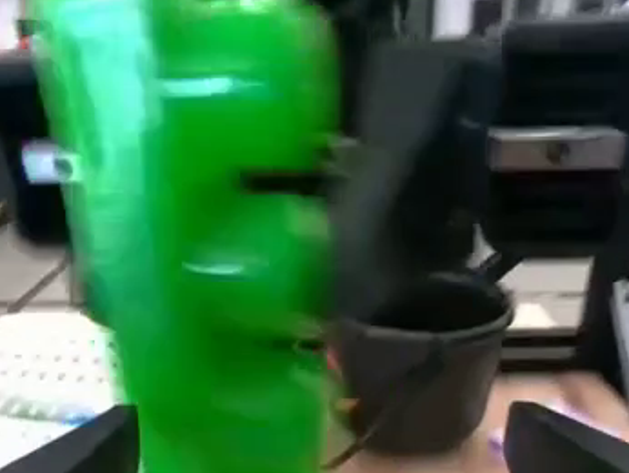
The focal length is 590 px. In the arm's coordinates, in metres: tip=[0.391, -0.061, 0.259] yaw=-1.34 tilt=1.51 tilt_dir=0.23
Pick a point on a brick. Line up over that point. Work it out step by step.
Brick: at (217, 302)
Where the gripper would land: (328, 426)
Offset right in the image: about -0.019 m
Offset up in the image: about 0.001 m
Image right, in the arm's axes = (cos(yaw), sin(yaw)) = (cos(-1.34), sin(-1.34)) = (0.229, -0.973)
Image up, in the arm's axes = (-sin(yaw), cos(yaw)) = (0.973, 0.229)
Move = offset right * image right + offset up * image up = -0.019 * (0.229, -0.973) + 0.001 * (0.973, 0.229) = (-0.003, 0.019) m
Target = tip + move = (0.391, -0.061) + (-0.003, 0.019) = (0.388, -0.042) m
Distance to move = sqrt((-0.003)^2 + 0.019^2) = 0.019 m
Lined up before the move (within 0.02 m)? 0.019 < 0.02, so yes
